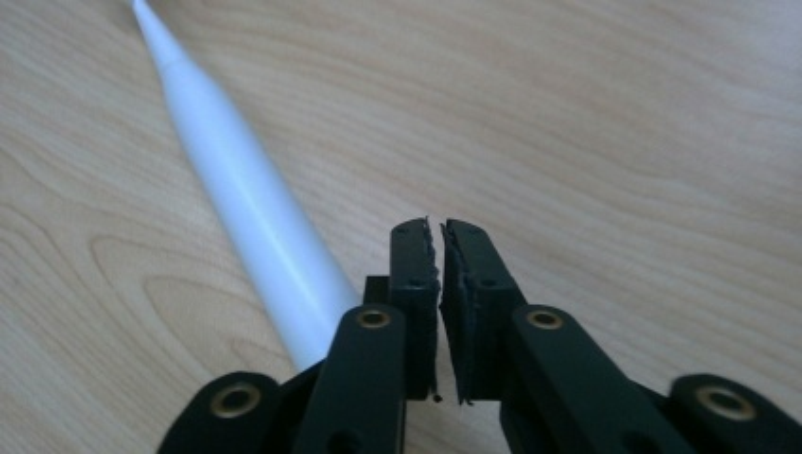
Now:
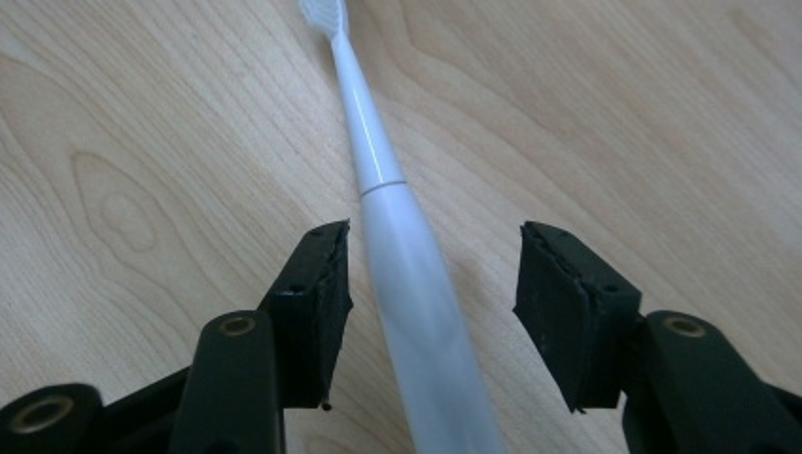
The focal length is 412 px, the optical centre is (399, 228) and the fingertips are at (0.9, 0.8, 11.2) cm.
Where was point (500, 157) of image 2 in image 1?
[284, 52]
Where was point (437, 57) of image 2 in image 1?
[227, 9]
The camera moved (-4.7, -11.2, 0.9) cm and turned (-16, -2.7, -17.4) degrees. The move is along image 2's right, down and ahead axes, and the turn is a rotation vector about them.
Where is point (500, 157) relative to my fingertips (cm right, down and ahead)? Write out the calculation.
Same point in image 1: (284, 52)
Lens distortion: small
With the camera's turn undone = (284, 52) rotated by (16, 2.7, 17.4) degrees = (372, -134)
Parallax in y = -134 - 157 = -291 px
Pixels from centre = -134 - 228 = -362 px
Depth = (focal length * move down - pixels from centre * move ahead) / parallax = (412 * (-11.2) - (-362) * 0.9) / (-291) = (-4614.4 - (-325.8)) / (-291) = -4288.6 / (-291) = 14.7 cm
Right of the camera = (x - centre x) * depth / focal length = (500 - 399) * 14.7 / 412 = 3.6 cm
Down from the camera = (y - centre y) * depth / focal length = (157 - 228) * 14.7 / 412 = -2.5 cm
Offset = (right, down, depth) - fingertips = (3.6, -2.5, 14.7) - (0.9, 0.8, 11.2) = (2.7, -3.3, 3.5) cm
Would closing now pinch that exact spot? no
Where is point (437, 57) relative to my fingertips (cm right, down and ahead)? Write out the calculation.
Same point in image 1: (227, 9)
Lens distortion: small
With the camera's turn undone = (227, 9) rotated by (16, 2.7, 17.4) degrees = (320, -216)
Parallax in y = -216 - 57 = -273 px
Pixels from centre = -216 - 228 = -444 px
Depth = (focal length * move down - pixels from centre * move ahead) / parallax = (412 * (-11.2) - (-444) * 0.9) / (-273) = (-4614.4 - (-399.6)) / (-273) = -4214.8 / (-273) = 15.4 cm
Right of the camera = (x - centre x) * depth / focal length = (437 - 399) * 15.4 / 412 = 1.4 cm
Down from the camera = (y - centre y) * depth / focal length = (57 - 228) * 15.4 / 412 = -6.4 cm
Offset = (right, down, depth) - fingertips = (1.4, -6.4, 15.4) - (0.9, 0.8, 11.2) = (0.5, -7.2, 4.2) cm
Would closing now pinch that exact spot? no
